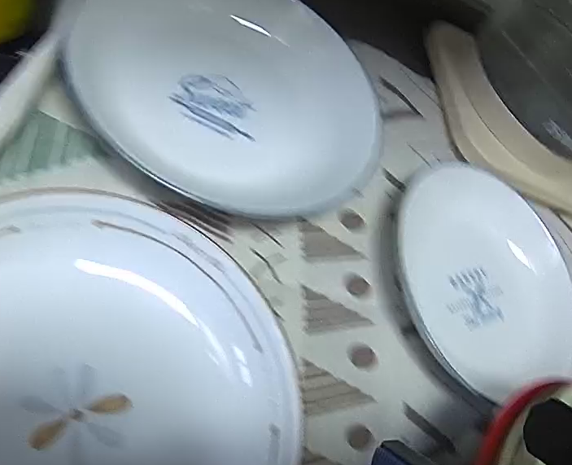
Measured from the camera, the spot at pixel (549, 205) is 50.8 centimetres away.
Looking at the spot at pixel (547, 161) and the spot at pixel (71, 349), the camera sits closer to the spot at pixel (71, 349).
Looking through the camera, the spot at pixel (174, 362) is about 27.9 centimetres away.
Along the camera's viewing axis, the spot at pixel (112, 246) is 28.1 centimetres out.
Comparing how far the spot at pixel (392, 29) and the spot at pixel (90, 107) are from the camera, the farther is the spot at pixel (392, 29).
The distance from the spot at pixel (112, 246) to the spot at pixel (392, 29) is 33.8 centimetres.
